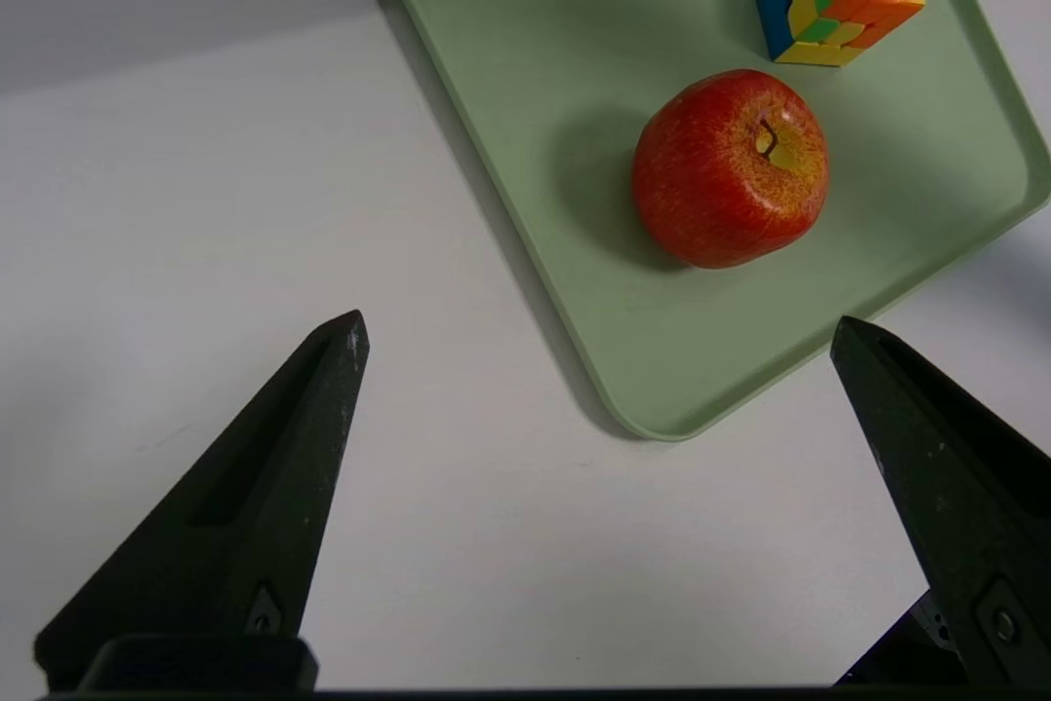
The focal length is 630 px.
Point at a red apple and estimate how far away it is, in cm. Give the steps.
Position in the image: (731, 165)
Opposite edges: (637, 206), (821, 132)
Size in the image = sqrt((821 - 637)^2 + (206 - 132)^2) = 198 px
True size ≈ 8.0 cm
Depth = focal length * true size / size in the image = 630 * 8.0 / 198 = 25.5 cm
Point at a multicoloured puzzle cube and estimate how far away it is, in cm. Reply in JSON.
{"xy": [838, 28], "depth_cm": 32.4}
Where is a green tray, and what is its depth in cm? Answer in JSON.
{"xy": [671, 371], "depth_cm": 28.7}
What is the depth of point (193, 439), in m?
0.214
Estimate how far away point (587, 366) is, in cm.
26.6
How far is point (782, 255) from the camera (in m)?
0.325
